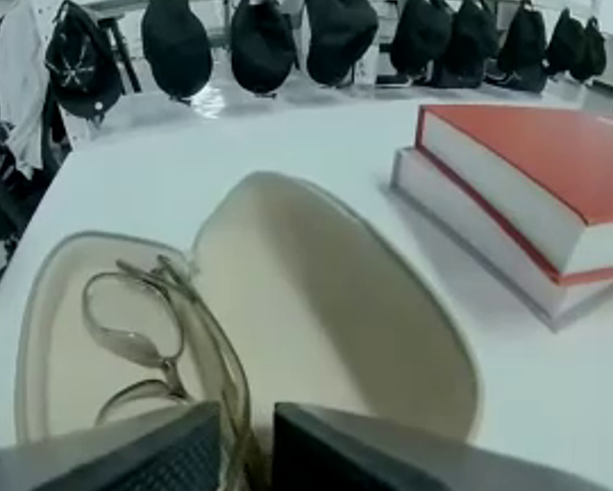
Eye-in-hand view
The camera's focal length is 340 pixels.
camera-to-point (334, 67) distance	79.1cm.
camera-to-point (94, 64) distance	57.8cm.
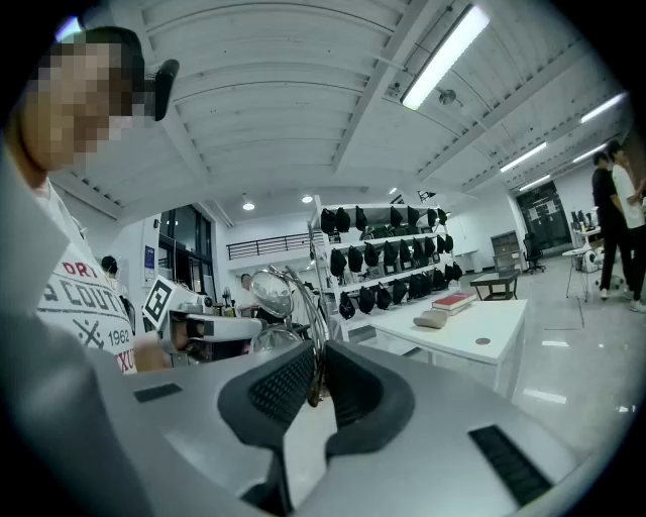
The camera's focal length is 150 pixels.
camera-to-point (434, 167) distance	223.8cm.
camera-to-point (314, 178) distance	212.3cm.
